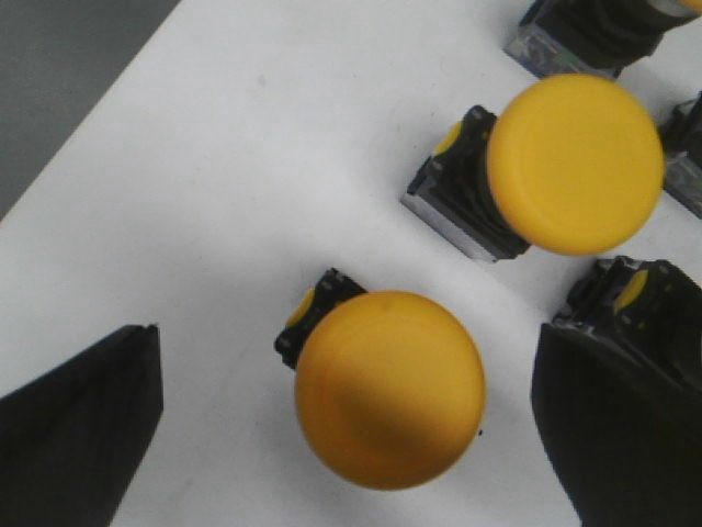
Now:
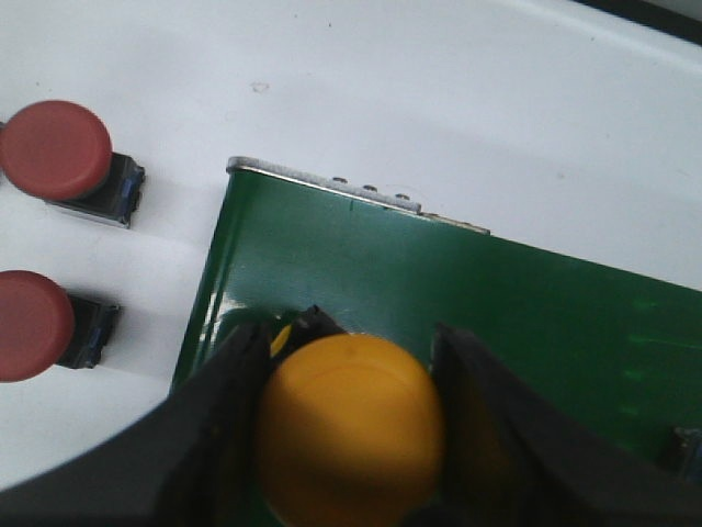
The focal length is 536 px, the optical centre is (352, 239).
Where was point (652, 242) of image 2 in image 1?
out of view
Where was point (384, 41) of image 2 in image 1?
out of view
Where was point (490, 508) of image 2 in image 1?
on the gripper
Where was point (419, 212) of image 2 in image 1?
out of view
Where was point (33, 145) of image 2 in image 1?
out of view
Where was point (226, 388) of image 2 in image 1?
on the gripper
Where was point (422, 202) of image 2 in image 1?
out of view
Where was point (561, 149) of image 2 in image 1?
out of view
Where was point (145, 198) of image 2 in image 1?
out of view
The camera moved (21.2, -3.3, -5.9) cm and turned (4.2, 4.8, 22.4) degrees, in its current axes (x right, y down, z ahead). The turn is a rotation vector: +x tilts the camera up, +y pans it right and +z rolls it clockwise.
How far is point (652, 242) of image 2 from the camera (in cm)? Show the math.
In image 1: out of view, so can't triangulate
Depth by eye ≈ 32.2 cm
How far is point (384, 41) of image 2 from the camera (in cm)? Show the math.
In image 1: out of view, so can't triangulate
Depth by eye ≈ 31.3 cm
